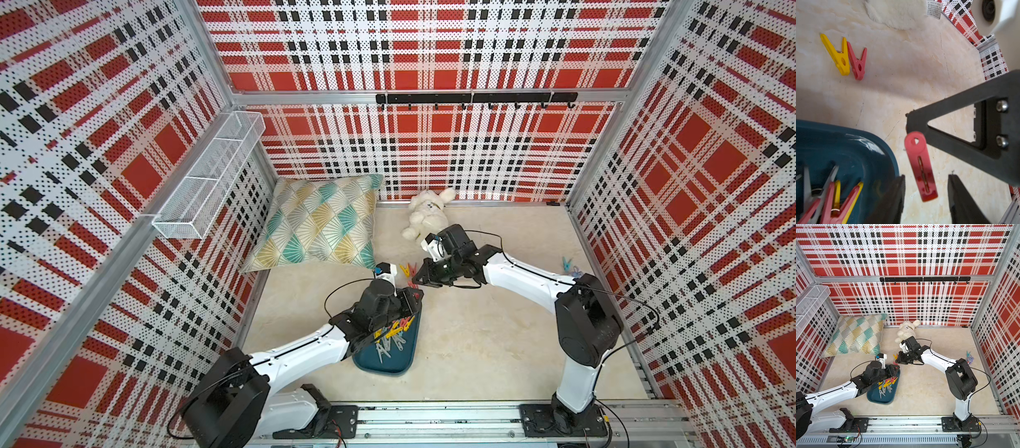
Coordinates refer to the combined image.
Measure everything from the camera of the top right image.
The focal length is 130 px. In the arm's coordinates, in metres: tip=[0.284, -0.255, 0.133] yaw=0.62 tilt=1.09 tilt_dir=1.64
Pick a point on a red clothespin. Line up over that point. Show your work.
Red clothespin: at (920, 166)
Spot straight below the gripper: (870, 175)
Gap right in the picture ~ -0.019 m (measured in the arm's xy plane; from this camera angle, the point appears right of the landing spot)
Gap up in the picture ~ 0.010 m
Picture right, in the arm's axes = (cos(yaw), sin(yaw)) = (cos(0.62), sin(0.62)) = (0.814, 0.581)
Picture up, in the arm's axes = (-sin(yaw), cos(yaw)) = (-0.581, 0.814)
Move = gap right * picture right + gap up * picture up = -0.019 * (0.814, 0.581) + 0.010 * (-0.581, 0.814) = (-0.021, -0.003) m
Target = tip + move = (0.284, -0.255) + (-0.021, -0.003) = (0.263, -0.258) m
Length of the move = sqrt((-0.021)**2 + (-0.003)**2) = 0.021 m
Lined up to begin with (within 0.02 m)? 0.021 >= 0.02, so no
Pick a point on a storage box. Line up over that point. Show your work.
Storage box: at (870, 135)
Spot straight below the gripper: (870, 175)
Gap right in the picture ~ -0.026 m
Gap up in the picture ~ 0.037 m
Picture right, in the arm's axes = (cos(yaw), sin(yaw)) = (cos(0.62), sin(0.62)) = (0.814, 0.581)
Picture up, in the arm's axes = (-sin(yaw), cos(yaw)) = (-0.581, 0.814)
Move = gap right * picture right + gap up * picture up = -0.026 * (0.814, 0.581) + 0.037 * (-0.581, 0.814) = (-0.043, 0.015) m
Target = tip + move = (0.284, -0.255) + (-0.043, 0.015) = (0.241, -0.240) m
Length of the move = sqrt((-0.043)**2 + 0.015**2) = 0.046 m
Lined up to begin with (within 0.02 m)? 0.046 >= 0.02, so no
